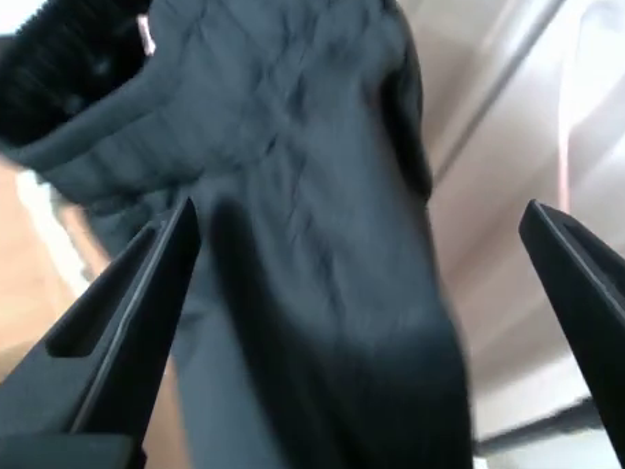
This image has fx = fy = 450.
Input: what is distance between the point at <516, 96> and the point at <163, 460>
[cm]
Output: That's roughly 106.6 cm.
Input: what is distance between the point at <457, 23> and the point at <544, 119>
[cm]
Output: That's roughly 20.1 cm.
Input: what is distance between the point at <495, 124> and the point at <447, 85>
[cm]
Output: That's roughly 11.5 cm.
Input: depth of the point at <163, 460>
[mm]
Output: It's about 1041 mm away.
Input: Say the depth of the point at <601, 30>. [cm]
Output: 49.6 cm from the camera.
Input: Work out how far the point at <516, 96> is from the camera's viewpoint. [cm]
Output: It's 64.1 cm away.
